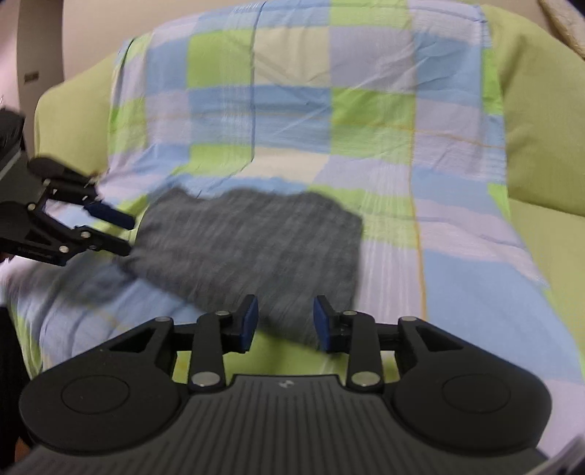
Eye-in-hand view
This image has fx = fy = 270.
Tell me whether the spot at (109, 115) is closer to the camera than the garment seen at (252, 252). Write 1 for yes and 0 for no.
0
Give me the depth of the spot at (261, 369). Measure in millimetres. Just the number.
152
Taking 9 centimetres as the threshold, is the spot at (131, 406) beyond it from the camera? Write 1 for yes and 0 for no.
0
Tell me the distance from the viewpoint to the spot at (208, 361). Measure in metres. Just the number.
0.065
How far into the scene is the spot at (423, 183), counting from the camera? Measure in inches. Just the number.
16.5
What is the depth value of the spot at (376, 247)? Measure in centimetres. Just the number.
26.0
